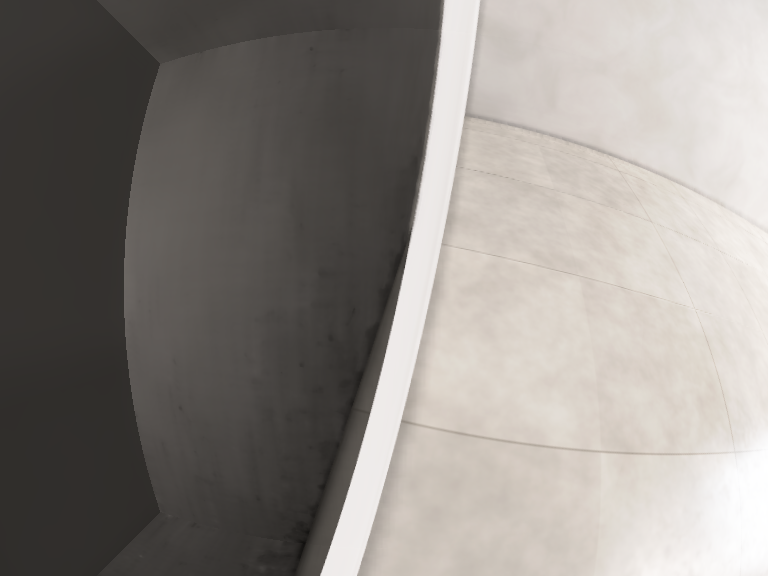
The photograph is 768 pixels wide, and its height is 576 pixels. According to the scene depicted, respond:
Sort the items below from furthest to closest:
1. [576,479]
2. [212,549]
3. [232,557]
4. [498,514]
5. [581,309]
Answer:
[581,309], [576,479], [498,514], [232,557], [212,549]

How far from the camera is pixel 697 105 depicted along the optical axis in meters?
1.20

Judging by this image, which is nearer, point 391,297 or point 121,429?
point 121,429

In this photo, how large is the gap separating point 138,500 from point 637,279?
1.29 m

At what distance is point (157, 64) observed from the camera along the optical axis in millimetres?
76

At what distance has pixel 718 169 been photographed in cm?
139.4

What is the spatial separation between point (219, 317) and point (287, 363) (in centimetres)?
11.5

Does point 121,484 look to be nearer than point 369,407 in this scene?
Yes

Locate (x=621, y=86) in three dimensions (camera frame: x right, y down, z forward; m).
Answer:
(1.434, -1.217, 1.373)

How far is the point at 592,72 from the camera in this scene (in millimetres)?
1390

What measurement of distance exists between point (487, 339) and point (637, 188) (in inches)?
60.03

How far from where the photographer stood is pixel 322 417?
1.345 feet

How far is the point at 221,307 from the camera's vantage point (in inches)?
6.19

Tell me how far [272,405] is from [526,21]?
2113 millimetres

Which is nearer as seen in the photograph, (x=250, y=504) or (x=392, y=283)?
(x=250, y=504)

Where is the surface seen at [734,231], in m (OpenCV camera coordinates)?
(2.367, -0.382, 1.306)

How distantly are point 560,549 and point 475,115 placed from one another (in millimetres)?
2135

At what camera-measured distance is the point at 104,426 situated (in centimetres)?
8.4

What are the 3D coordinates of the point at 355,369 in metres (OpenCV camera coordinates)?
(-0.051, 0.145, 0.577)

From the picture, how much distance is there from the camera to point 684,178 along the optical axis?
1.58 meters

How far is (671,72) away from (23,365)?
253.2 cm

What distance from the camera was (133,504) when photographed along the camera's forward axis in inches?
3.75

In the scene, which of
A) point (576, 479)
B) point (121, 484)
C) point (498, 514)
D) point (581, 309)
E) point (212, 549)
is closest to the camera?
point (121, 484)
